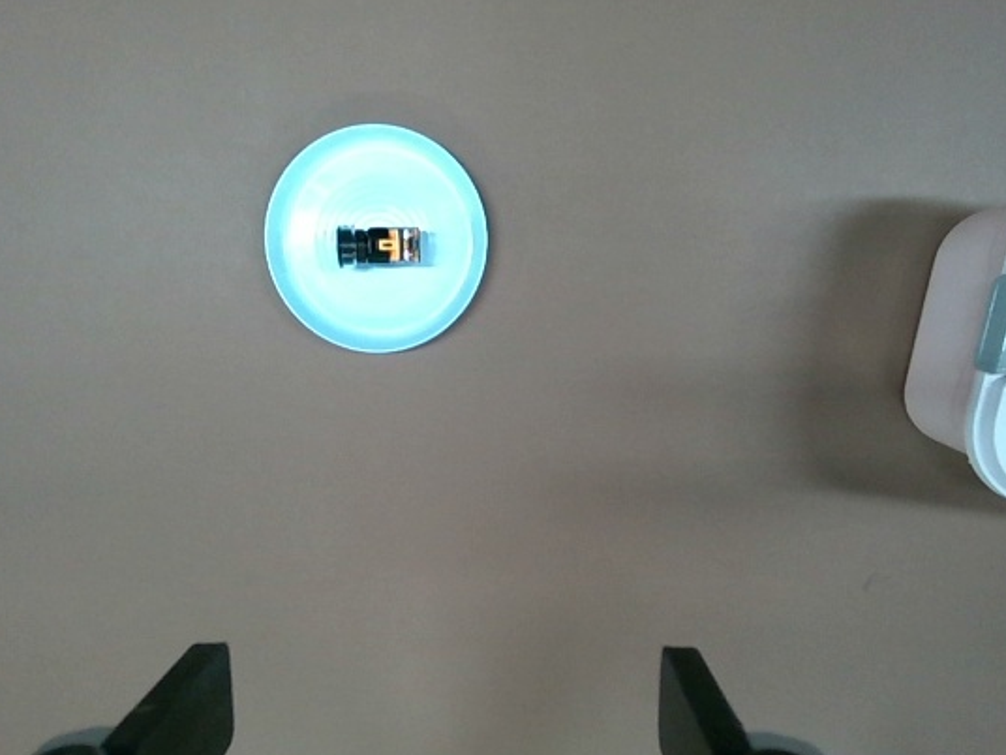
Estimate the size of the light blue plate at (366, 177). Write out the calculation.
True size ≈ 18.5 cm
Edge pixels: (376, 124), (376, 352)
Size in the image = 352 − 124 = 228 px
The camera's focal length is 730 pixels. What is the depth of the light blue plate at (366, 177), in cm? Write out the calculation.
Distance = focal length × true size ÷ size in the image = 730 × 18.5 ÷ 228 = 59.2 cm
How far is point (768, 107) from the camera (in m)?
0.594
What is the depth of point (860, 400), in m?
0.636
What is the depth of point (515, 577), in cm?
67.1
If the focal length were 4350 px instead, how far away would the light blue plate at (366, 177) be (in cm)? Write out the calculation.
Distance = focal length × true size ÷ size in the image = 4350 × 18.5 ÷ 228 = 353.0 cm
